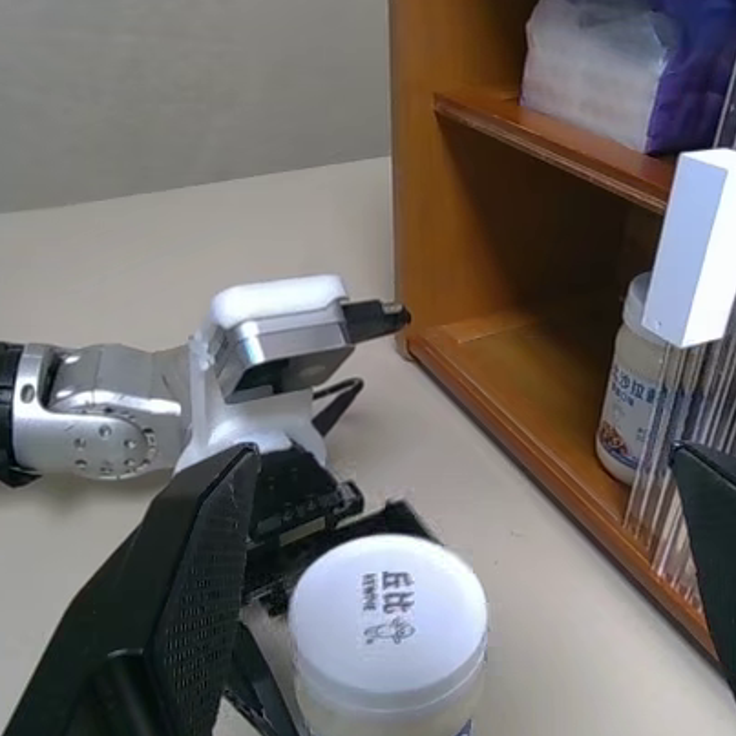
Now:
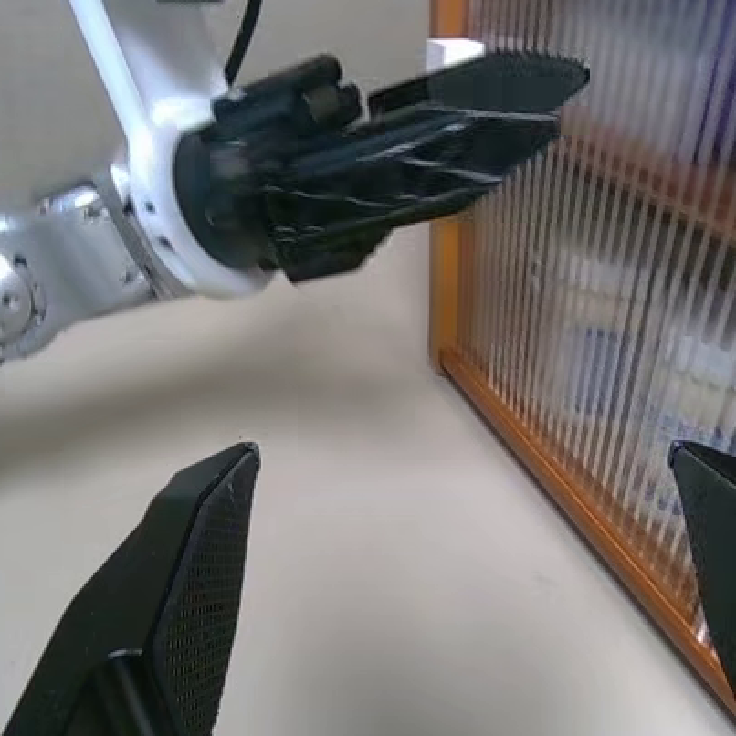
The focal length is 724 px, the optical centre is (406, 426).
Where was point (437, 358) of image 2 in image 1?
[405, 346]
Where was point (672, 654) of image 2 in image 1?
[640, 593]
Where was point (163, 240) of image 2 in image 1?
moved
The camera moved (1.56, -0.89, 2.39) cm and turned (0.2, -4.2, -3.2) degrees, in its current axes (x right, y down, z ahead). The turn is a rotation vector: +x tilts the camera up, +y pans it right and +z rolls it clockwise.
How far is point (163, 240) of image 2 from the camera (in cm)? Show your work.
Same point in image 1: it moved, so can't triangulate
Depth by eye ~ 23.0 cm
